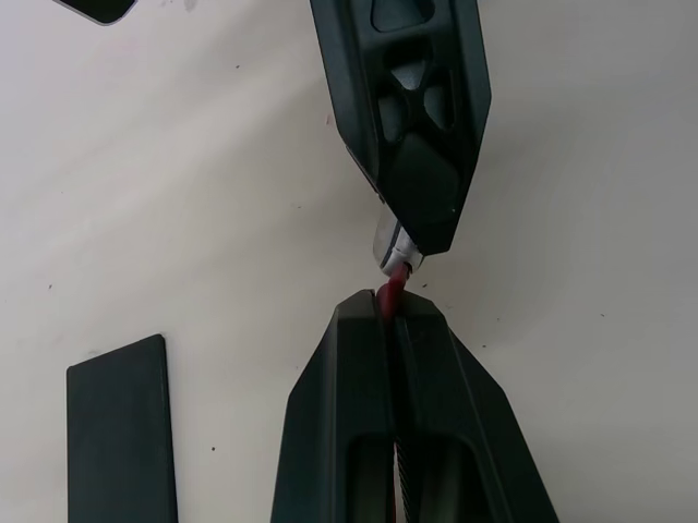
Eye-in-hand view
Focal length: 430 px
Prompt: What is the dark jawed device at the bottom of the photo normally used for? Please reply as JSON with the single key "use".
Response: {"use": "gripping and holding objects"}

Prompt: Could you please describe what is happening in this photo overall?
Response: Two dark robotic grippers meet above a pale, slightly speckled surface, one coming from the top and one from the bottom. Between their tips are a small red piece and a silvery-white piece. A flat black rectangular object lies at the lower left, and part of another dark object shows at the top left corner.

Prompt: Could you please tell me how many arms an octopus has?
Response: Eight arms

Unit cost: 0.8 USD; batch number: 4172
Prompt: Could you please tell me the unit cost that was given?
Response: 0.8 USD

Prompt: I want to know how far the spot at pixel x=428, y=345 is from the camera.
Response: ~0.071 m.

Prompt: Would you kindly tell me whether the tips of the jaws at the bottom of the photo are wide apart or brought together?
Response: The tips of the jaws are brought together.

